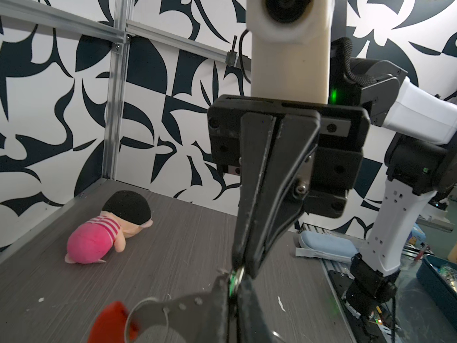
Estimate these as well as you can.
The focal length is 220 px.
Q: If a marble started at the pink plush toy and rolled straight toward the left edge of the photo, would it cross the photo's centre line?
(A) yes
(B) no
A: (B)
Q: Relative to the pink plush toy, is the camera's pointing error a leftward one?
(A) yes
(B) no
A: (B)
